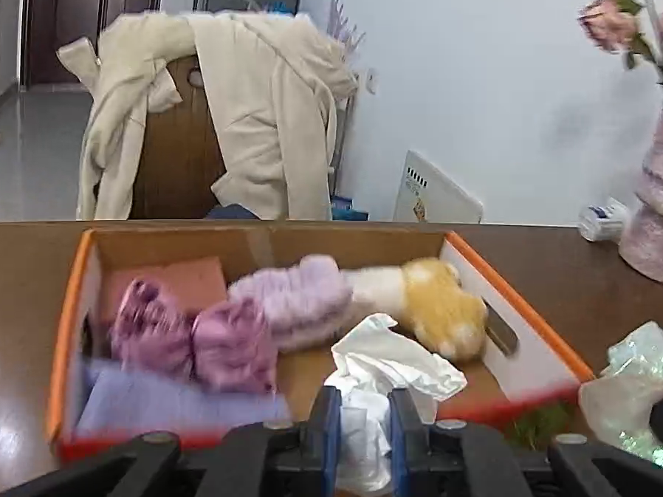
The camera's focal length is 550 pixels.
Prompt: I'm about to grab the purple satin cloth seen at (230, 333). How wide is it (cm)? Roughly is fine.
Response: 5

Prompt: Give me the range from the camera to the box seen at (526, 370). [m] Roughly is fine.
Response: 0.40

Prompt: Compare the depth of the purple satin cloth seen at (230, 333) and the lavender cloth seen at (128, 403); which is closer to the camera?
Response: lavender cloth

